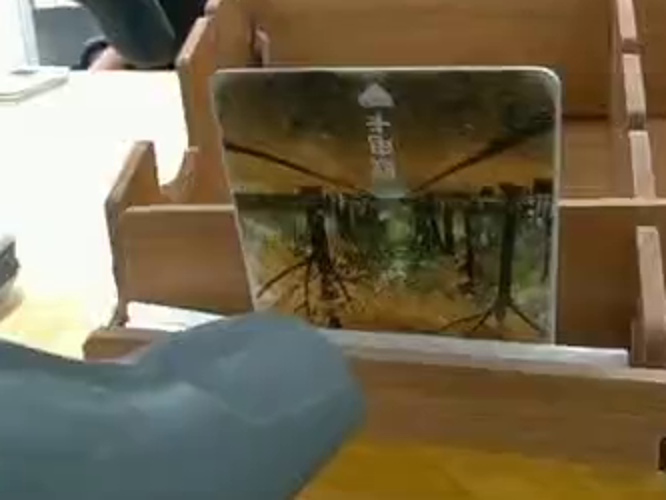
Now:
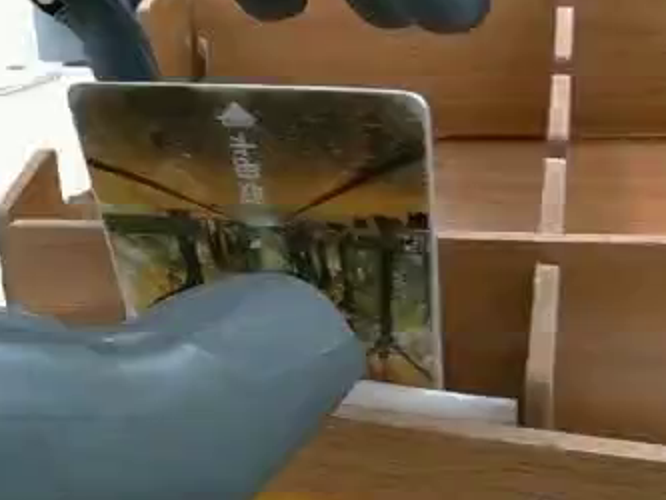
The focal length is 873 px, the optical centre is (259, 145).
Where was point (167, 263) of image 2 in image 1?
[294, 238]
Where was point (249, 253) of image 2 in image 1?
[376, 224]
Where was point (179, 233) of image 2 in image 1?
[308, 209]
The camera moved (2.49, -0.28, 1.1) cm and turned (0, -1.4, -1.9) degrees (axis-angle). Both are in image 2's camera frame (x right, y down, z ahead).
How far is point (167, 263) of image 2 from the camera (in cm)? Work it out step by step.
In image 1: (294, 238)
Lens distortion: small
Corrected for the turn = (294, 238) rotated by (0, 1.4, 1.9) degrees = (312, 240)
Shift in x = 312 - 167 = 145 px
Pixels from centre = 312 - 259 = 53 px
Depth = (focal length · move right - pixels from centre · move ahead) / shift = (873 · 2.49 - 53 · 1.1) / 145 = (2173.77 - 58.3) / 145 = 2115.47 / 145 = 14.6 cm
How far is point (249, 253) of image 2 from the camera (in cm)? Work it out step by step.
In image 1: (376, 224)
Lens distortion: small
Corrected for the turn = (376, 224) rotated by (0, 1.4, 1.9) degrees = (395, 228)
Shift in x = 395 - 249 = 146 px
Pixels from centre = 395 - 259 = 136 px
Depth = (focal length · move right - pixels from centre · move ahead) / shift = (873 · 2.49 - 136 · 1.1) / 146 = (2173.77 - 149.6) / 146 = 2024.17 / 146 = 13.9 cm
